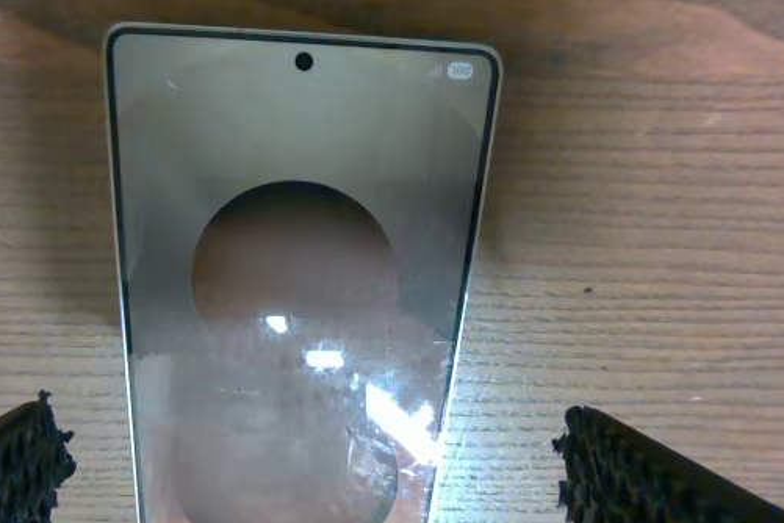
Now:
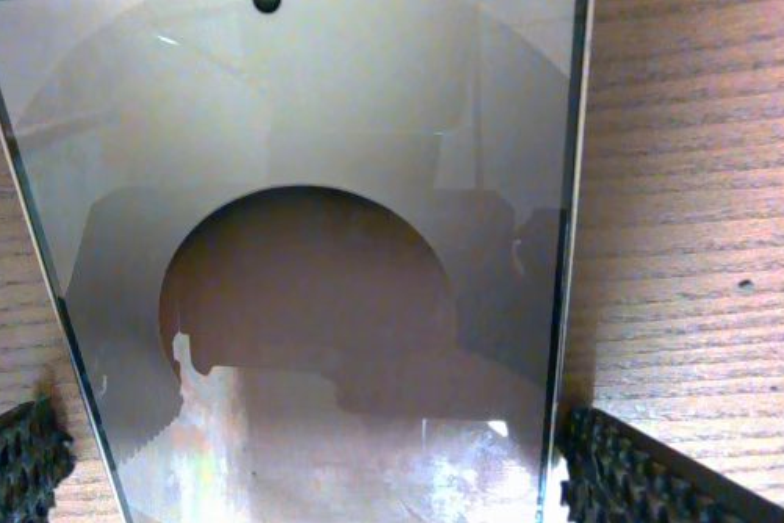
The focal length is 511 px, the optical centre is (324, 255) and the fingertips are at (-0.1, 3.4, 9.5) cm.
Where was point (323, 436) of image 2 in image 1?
[293, 367]
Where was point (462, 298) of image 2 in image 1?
[402, 272]
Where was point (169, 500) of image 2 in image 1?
[168, 400]
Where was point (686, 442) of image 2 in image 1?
[545, 403]
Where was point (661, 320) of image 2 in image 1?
[533, 310]
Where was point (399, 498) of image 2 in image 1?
[342, 420]
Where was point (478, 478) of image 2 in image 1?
[399, 407]
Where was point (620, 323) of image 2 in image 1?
[506, 309]
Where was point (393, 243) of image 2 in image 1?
[360, 229]
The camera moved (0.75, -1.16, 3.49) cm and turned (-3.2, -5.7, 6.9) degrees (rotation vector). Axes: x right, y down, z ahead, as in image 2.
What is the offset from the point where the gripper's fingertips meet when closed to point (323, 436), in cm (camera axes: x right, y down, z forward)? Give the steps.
Match in image 1: (293, 367)
Lens distortion: small
Without the rotation = (293, 367) rotated by (3.2, 5.7, -6.9) degrees = (356, 337)
Parallax in y = 337 - 436 = -99 px
Pixels from centre = 337 - 255 = 82 px
Depth = (focal length * move down - pixels from centre * move ahead) / parallax = (511 * (-1.16) - 82 * 3.49) / (-99) = (-592.76 - 286.18) / (-99) = -878.94 / (-99) = 8.9 cm
Right of the camera = (x - centre x) * depth / focal length = (323 - 324) * 8.9 / 511 = 0.0 cm
Down from the camera = (y - centre y) * depth / focal length = (436 - 255) * 8.9 / 511 = 3.2 cm
Offset = (right, down, depth) - fingertips = (0.0, 3.2, 8.9) - (-0.1, 3.4, 9.5) = (0.1, -0.2, -0.6) cm
Would closing now pinch that exact spot? yes
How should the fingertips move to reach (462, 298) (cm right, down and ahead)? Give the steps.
Match in image 1: (402, 272)
Lens distortion: small
Without the rotation = (402, 272) rotated by (3.2, 5.7, -6.9) degrees = (455, 231)
Parallax in y = 231 - 298 = -67 px
Pixels from centre = 231 - 255 = -24 px
Depth = (focal length * move down - pixels from centre * move ahead) / parallax = (511 * (-1.16) - (-24) * 3.49) / (-67) = (-592.76 - (-83.76)) / (-67) = -509 / (-67) = 7.6 cm
Right of the camera = (x - centre x) * depth / focal length = (462 - 324) * 7.6 / 511 = 2.1 cm
Down from the camera = (y - centre y) * depth / focal length = (298 - 255) * 7.6 / 511 = 0.6 cm
Offset = (right, down, depth) - fingertips = (2.1, 0.6, 7.6) - (-0.1, 3.4, 9.5) = (2.2, -2.8, -1.9) cm
Would closing now pinch that exact spot? no
